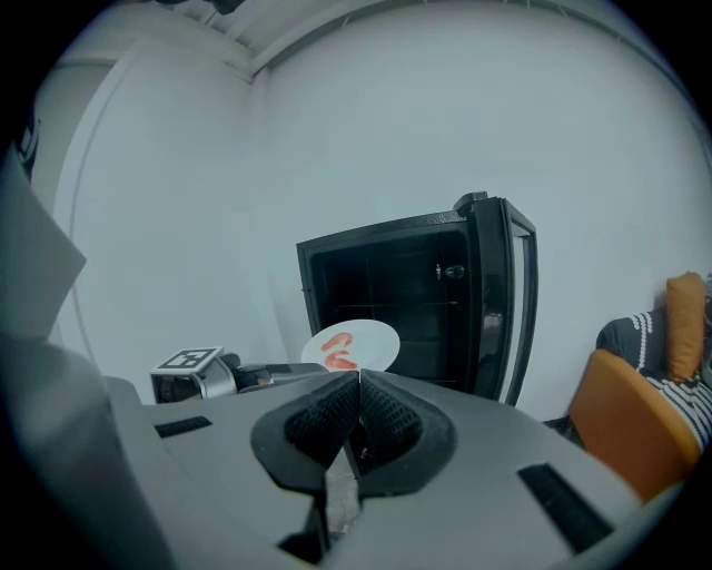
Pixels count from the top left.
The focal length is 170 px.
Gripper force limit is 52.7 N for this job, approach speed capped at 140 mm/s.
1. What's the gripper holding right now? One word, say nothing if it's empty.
Nothing
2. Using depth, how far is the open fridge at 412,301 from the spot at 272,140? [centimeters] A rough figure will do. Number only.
118
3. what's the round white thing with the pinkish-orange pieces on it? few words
A white plate
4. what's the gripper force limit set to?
The gripper force limit is 52.7 N.
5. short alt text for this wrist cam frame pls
Gripper facing an open black appliance
